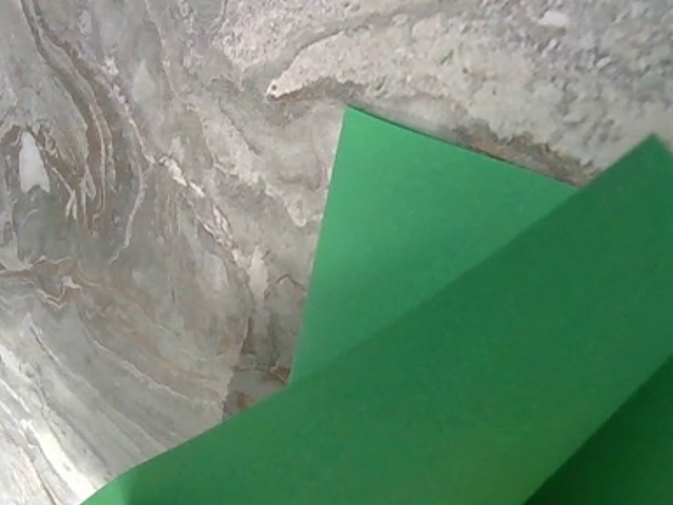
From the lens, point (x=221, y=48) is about 12.6 cm away.
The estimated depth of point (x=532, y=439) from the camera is 7.8 cm.
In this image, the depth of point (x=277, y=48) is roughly 11.5 cm.
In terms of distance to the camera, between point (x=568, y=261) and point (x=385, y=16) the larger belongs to point (x=385, y=16).
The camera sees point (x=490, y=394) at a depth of 7.8 cm.
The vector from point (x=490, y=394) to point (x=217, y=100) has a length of 7.9 cm.
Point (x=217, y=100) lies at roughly 12.9 cm from the camera.
